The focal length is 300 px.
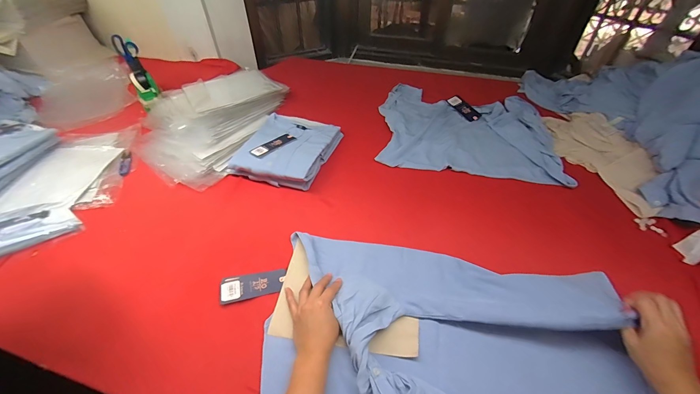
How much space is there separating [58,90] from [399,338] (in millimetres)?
1569

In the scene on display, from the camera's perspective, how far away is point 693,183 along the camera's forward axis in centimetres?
60.0

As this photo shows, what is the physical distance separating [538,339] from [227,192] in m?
0.678

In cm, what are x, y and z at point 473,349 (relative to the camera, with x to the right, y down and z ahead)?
(19.8, 24.4, 47.2)

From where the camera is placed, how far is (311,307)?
18.98 inches

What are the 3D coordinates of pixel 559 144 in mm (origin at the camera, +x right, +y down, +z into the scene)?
(558, -138, 786)

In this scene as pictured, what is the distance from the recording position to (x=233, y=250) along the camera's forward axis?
24.24 inches

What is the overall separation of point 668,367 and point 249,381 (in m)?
0.570

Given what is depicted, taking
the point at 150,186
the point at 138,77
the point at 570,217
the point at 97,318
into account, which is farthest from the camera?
the point at 138,77

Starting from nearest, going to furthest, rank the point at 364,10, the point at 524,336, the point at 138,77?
the point at 524,336, the point at 138,77, the point at 364,10

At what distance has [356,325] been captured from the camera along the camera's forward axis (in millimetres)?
477

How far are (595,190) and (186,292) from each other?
90.7cm

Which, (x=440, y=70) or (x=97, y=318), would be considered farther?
(x=440, y=70)

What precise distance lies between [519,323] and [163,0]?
5.049 ft

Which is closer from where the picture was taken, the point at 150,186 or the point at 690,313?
the point at 690,313

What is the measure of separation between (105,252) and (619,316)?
35.47 inches

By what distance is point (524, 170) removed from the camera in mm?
720

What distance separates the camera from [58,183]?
2.531 feet

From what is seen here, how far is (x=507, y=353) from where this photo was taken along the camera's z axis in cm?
46.4

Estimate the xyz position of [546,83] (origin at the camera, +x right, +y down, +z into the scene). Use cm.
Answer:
(64.8, -37.4, 97.4)

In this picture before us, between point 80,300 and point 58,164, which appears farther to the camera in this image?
point 58,164

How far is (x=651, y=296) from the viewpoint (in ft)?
1.364

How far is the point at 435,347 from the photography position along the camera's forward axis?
0.475 metres
